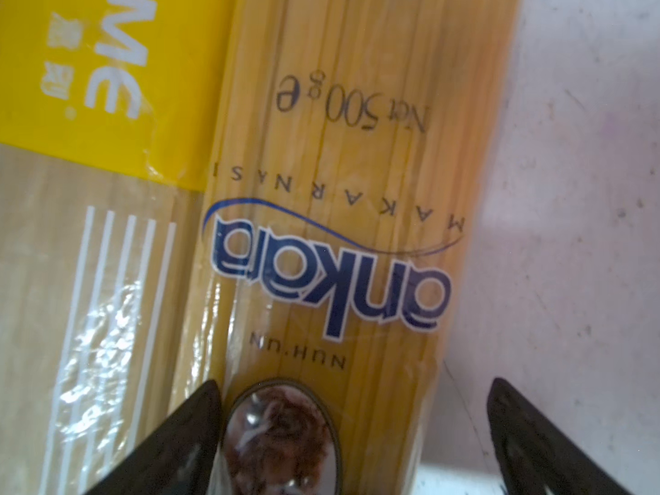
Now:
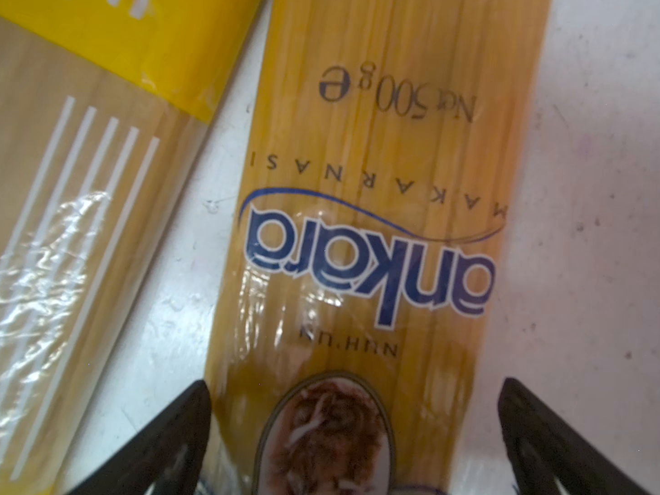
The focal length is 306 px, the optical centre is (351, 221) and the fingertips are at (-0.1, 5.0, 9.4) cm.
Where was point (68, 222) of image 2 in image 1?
[110, 318]
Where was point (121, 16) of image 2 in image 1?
[120, 121]
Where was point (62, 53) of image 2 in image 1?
[77, 168]
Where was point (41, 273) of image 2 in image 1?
[95, 371]
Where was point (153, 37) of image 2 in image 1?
[151, 132]
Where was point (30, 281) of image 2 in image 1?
[87, 381]
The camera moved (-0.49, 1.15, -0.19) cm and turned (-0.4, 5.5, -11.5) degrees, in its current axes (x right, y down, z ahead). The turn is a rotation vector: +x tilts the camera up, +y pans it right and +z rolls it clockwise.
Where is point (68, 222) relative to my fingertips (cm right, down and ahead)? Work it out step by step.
In image 1: (110, 318)
Lens distortion: small, but non-square pixels can throw off triangulation
Estimated depth ~ 8.8 cm
Right of the camera = (x - centre x) * depth / focal length = (68 - 351) * 8.8 / 306 = -8.1 cm
Down from the camera = (y - centre y) * depth / focal length = (222 - 221) * 8.8 / 306 = 0.0 cm
From the fingertips = (right, down, depth) - fingertips = (-8.1, 0.0, 8.8) - (-0.1, 5.0, 9.4) = (-8.0, -5.0, -0.6) cm
Between the fingers? no
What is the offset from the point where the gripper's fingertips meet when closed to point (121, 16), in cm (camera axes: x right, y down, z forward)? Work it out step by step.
In image 1: (120, 121)
Lens distortion: small, but non-square pixels can throw off triangulation
Estimated depth ~ 8.5 cm
Right of the camera ~ -6.4 cm
Down from the camera ~ -5.3 cm
From the fingertips = (right, down, depth) - fingertips = (-6.4, -5.3, 8.5) - (-0.1, 5.0, 9.4) = (-6.3, -10.3, -0.9) cm
Between the fingers? no
